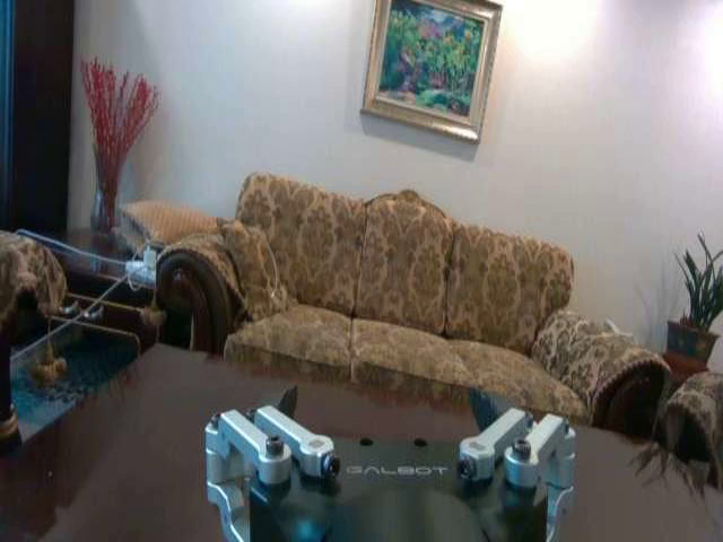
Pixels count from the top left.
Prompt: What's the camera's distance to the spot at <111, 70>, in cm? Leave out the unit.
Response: 215.9

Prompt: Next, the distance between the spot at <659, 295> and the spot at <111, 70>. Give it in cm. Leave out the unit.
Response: 376.5

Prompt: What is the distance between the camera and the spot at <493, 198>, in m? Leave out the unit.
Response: 2.480

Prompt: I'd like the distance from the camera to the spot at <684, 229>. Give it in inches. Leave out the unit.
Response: 100.5

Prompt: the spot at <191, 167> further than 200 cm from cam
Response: Yes

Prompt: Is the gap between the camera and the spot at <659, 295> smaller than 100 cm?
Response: No

